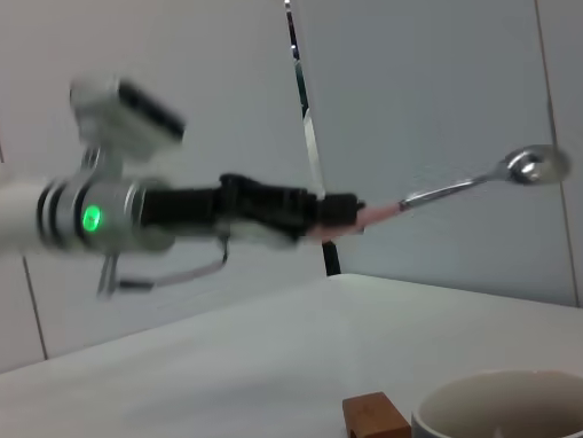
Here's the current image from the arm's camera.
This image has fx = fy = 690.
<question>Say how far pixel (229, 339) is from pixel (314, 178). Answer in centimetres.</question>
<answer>approximately 34.4 centimetres</answer>
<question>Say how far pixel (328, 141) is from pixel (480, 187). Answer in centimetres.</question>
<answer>approximately 29.5 centimetres</answer>
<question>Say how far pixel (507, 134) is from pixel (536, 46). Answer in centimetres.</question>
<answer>approximately 9.5 centimetres</answer>
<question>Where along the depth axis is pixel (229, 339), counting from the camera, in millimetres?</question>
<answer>approximately 774 millimetres</answer>
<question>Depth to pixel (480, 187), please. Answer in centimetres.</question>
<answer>approximately 78.0 centimetres</answer>
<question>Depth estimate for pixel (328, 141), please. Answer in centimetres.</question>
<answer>approximately 101.7 centimetres</answer>
